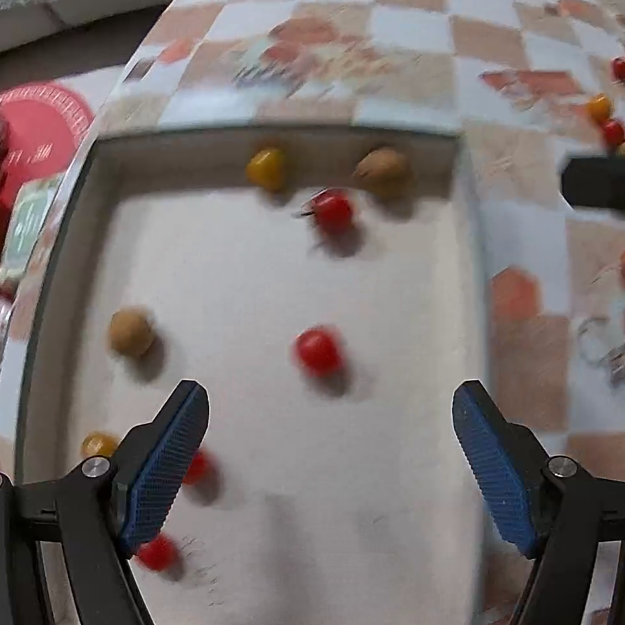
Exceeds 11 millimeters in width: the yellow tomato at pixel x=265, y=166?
Yes

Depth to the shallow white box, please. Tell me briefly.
About 177 millimeters.

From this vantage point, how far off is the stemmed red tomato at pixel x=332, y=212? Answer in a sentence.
It's roughly 192 millimeters from the lens.

